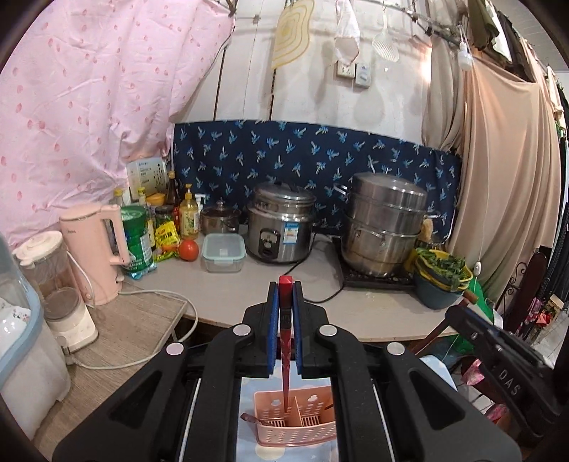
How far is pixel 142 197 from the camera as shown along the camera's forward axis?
2.187ft

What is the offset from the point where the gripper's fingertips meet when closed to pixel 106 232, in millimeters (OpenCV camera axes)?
(-452, -30, 288)

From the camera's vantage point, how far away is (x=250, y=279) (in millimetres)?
699

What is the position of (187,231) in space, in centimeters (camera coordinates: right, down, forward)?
(-40.7, 0.6, 85.4)

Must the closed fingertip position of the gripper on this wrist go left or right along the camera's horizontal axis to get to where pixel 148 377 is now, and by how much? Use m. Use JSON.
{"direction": "left", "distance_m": 0.039}

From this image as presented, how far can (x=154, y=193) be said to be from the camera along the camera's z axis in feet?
2.857

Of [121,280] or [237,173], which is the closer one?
[121,280]

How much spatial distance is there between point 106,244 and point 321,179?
0.861 meters

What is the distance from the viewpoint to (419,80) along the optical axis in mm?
826

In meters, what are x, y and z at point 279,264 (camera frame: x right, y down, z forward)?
(-0.022, 0.127, 0.803)

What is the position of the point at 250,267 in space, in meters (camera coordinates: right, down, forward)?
(-0.124, 0.131, 0.763)

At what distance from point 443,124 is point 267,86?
3.028 ft

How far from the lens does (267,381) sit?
394mm

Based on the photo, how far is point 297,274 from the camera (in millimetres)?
756

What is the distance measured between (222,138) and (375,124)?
2.481ft

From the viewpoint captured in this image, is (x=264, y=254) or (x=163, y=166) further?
(x=163, y=166)

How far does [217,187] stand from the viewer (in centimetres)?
104.2

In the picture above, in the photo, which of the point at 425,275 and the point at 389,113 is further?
the point at 389,113

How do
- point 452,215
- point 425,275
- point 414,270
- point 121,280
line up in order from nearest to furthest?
point 121,280, point 425,275, point 414,270, point 452,215

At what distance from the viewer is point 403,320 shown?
0.559 metres

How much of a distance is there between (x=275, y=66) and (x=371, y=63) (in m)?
0.535

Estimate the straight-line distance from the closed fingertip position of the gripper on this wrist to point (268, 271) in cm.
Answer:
63.7

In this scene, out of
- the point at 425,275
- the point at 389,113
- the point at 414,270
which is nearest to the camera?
the point at 425,275

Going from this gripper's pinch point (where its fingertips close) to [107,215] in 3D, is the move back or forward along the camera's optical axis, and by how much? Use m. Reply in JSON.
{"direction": "forward", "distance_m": 0.260}

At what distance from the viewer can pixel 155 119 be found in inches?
28.32

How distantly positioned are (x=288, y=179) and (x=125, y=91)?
2.656 ft

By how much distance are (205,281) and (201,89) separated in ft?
3.170
